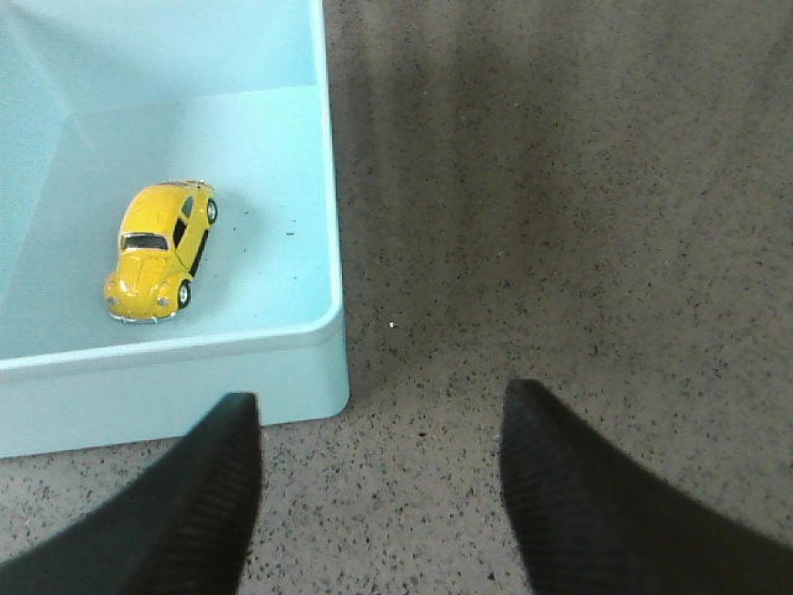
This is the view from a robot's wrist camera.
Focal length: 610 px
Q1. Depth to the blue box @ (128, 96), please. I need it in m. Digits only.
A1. 0.495

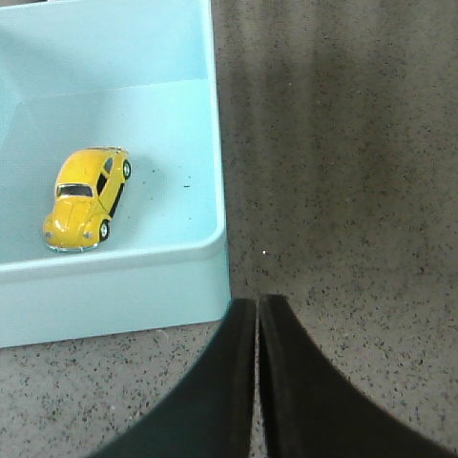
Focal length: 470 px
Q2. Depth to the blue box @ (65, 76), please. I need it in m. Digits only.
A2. 0.494

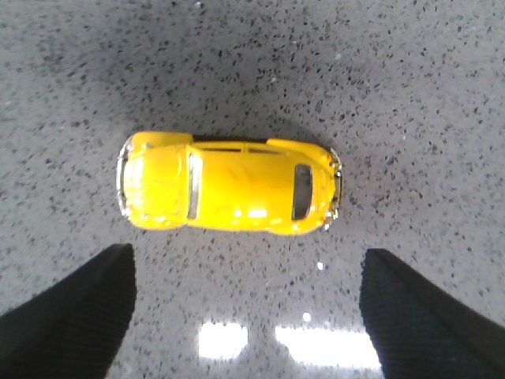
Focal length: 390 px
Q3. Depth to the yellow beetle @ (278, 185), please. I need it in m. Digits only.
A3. 0.176

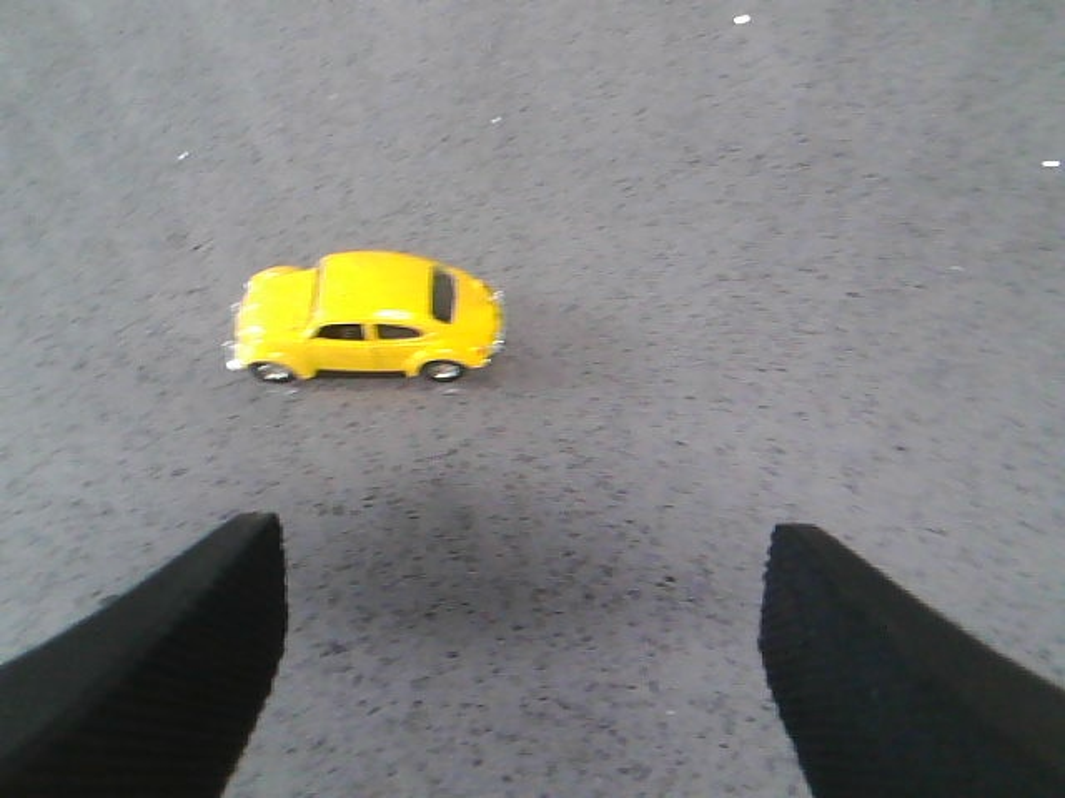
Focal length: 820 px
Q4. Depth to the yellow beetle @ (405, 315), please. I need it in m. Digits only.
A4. 0.312

